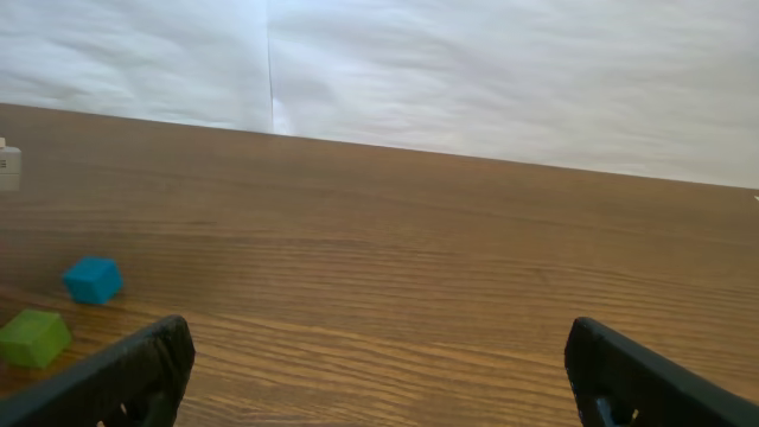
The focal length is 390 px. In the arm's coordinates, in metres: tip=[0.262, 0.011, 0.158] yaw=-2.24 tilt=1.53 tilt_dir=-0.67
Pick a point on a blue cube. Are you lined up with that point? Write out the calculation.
Blue cube: at (93, 282)
Going straight down, the gripper lands: below the image
Offset right in the image ≈ -0.220 m
Offset up in the image ≈ 0.162 m
Image right, in the arm's axes = (cos(yaw), sin(yaw)) = (cos(-2.24), sin(-2.24)) = (-0.620, -0.784)
Image up, in the arm's axes = (-sin(yaw), cos(yaw)) = (0.784, -0.620)
Move = offset right × image right + offset up × image up = -0.220 × (-0.620, -0.784) + 0.162 × (0.784, -0.620) = (0.263, 0.072) m
Target = tip + move = (0.262, 0.011) + (0.263, 0.072) = (0.525, 0.083) m
Length of the move = √(0.263² + 0.072²) = 0.273 m
Lined up (within 0.02 m)? 0.273 ≥ 0.02, so no
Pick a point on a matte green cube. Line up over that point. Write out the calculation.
Matte green cube: at (36, 336)
Going straight down, the gripper lands: below the image
Offset right in the image ≈ -0.220 m
Offset up in the image ≈ 0.105 m
Image right, in the arm's axes = (cos(yaw), sin(yaw)) = (cos(-2.24), sin(-2.24)) = (-0.620, -0.784)
Image up, in the arm's axes = (-sin(yaw), cos(yaw)) = (0.784, -0.620)
Move = offset right × image right + offset up × image up = -0.220 × (-0.620, -0.784) + 0.105 × (0.784, -0.620) = (0.219, 0.107) m
Target = tip + move = (0.262, 0.011) + (0.219, 0.107) = (0.481, 0.118) m
Length of the move = √(0.219² + 0.107²) = 0.244 m
Lined up before moving (within 0.02 m)? 0.244 ≥ 0.02, so no
